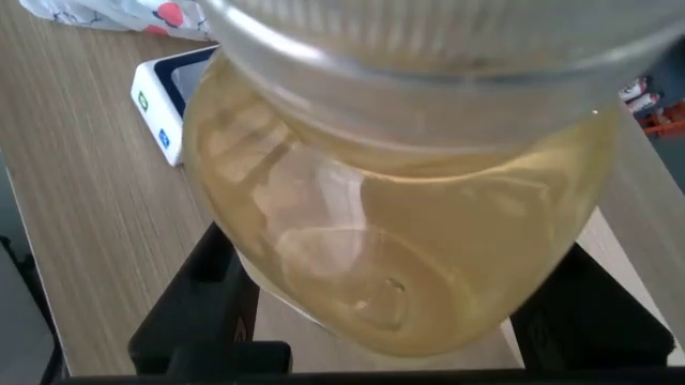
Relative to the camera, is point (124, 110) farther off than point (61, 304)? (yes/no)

Yes

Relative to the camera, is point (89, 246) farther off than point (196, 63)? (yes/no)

No

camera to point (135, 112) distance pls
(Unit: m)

0.375 metres

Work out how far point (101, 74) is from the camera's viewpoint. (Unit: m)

0.370 metres

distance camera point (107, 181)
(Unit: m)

0.339 metres

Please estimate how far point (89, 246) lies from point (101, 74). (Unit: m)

0.186 metres

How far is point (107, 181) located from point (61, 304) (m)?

0.115 metres

